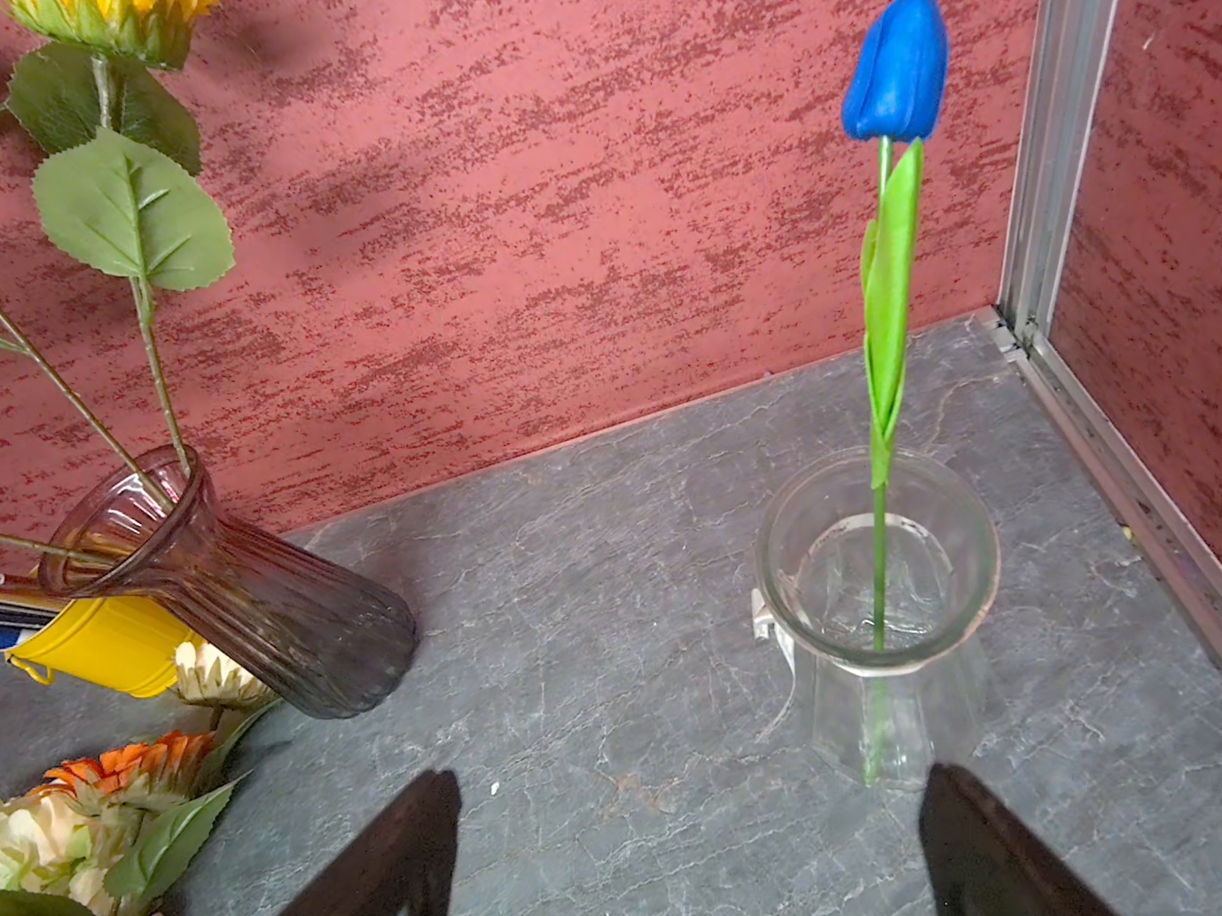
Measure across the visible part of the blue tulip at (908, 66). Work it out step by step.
Physical size ~ 2.8 cm
Endpoints: (861, 56), (945, 74)
Size in pixels = sqrt((945 - 861)**2 + (74 - 56)**2) = 86 px
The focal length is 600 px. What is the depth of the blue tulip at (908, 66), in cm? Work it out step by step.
Depth = focal length * physical size / size in pixels = 600 * 2.8 / 86 = 19.5 cm
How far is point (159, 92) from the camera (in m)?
0.33
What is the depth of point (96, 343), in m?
0.48
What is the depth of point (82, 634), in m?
0.49
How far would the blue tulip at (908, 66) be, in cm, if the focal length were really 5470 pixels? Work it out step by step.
Depth = focal length * physical size / size in pixels = 5470 * 2.8 / 86 = 178.1 cm
